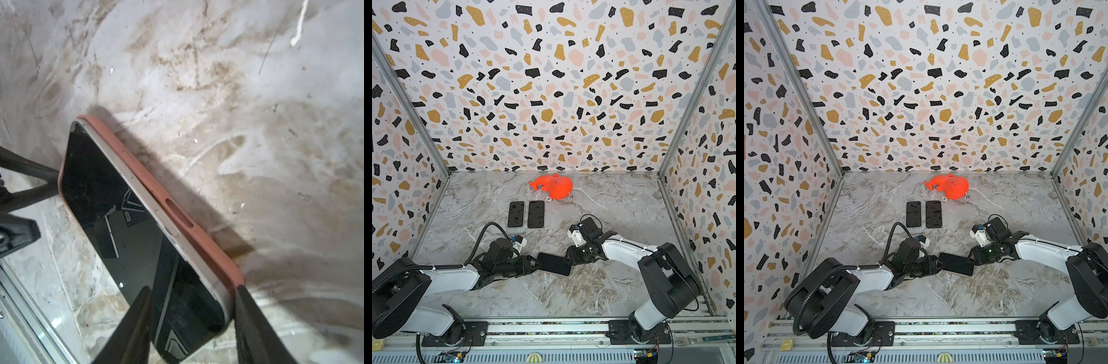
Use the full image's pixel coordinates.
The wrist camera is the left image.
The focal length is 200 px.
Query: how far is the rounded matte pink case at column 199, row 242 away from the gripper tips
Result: 0.9 inches
